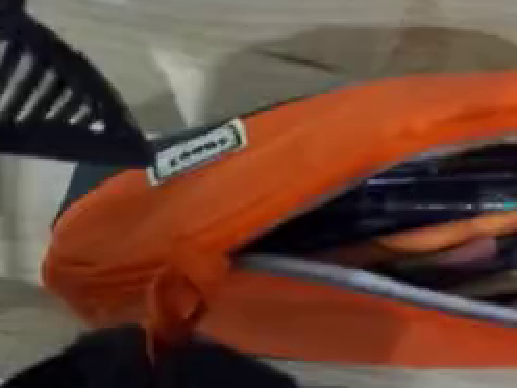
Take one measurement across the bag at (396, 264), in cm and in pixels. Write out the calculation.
Physical size ≈ 8.8 cm
Opposite edges: (396, 80), (396, 364)
Apparent size = 364 - 80 = 284 px
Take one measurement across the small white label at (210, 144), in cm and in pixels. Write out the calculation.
Physical size ≈ 3.2 cm
Opposite edges: (149, 171), (245, 130)
Apparent size = sqrt((245 - 149)^2 + (171 - 130)^2) = 104 px
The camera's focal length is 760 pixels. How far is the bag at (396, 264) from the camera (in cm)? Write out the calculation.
Distance = focal length * physical size / apparent size = 760 * 8.8 / 284 = 23.5 cm
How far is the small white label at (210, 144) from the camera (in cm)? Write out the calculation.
Distance = focal length * physical size / apparent size = 760 * 3.2 / 104 = 23.4 cm
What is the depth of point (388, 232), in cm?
26.5
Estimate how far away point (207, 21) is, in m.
0.30
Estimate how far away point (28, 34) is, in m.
0.18
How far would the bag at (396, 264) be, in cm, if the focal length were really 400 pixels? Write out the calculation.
Distance = focal length * physical size / apparent size = 400 * 8.8 / 284 = 12.4 cm
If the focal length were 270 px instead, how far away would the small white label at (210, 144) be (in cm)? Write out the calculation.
Distance = focal length * physical size / apparent size = 270 * 3.2 / 104 = 8.3 cm
